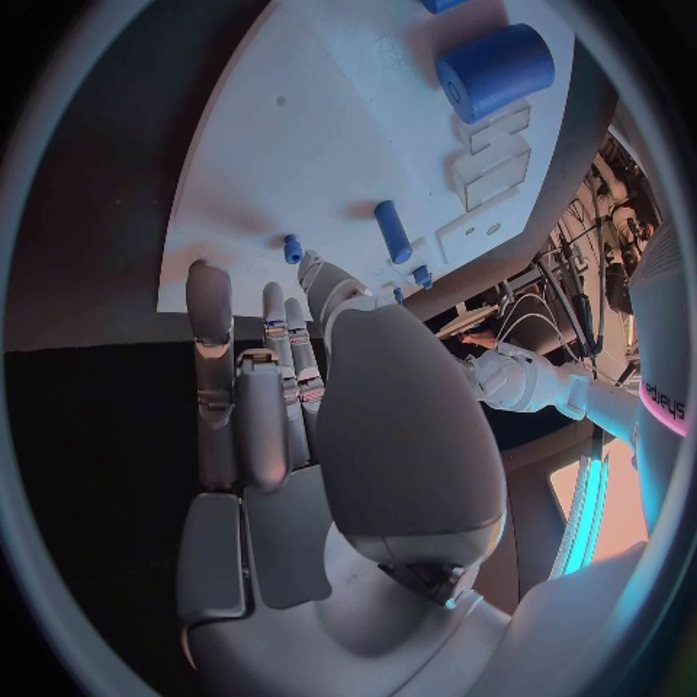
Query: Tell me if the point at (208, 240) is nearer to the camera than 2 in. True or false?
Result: False.
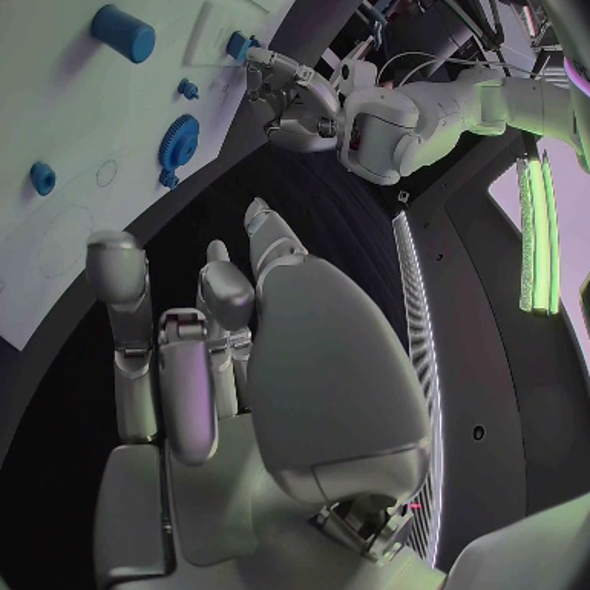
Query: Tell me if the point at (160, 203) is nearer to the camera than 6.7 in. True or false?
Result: False.
